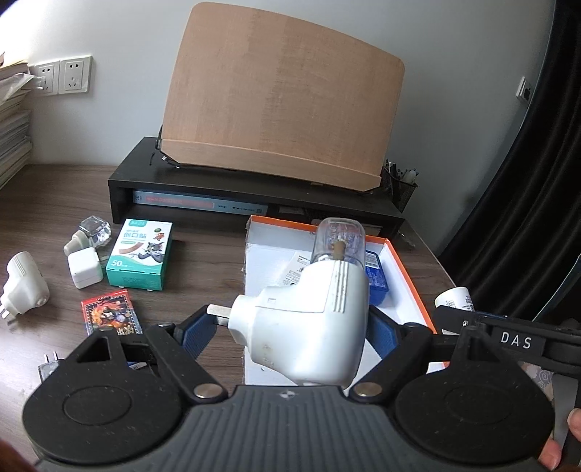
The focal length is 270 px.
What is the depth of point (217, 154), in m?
0.388
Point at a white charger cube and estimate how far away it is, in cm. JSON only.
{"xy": [85, 272], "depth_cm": 25.3}
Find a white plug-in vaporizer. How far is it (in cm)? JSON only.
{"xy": [309, 327], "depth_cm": 10.9}
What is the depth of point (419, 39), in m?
0.427
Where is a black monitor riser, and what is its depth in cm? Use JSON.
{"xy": [254, 196], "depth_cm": 38.2}
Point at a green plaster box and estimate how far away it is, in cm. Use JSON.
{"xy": [140, 254], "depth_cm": 29.2}
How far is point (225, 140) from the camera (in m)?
0.394
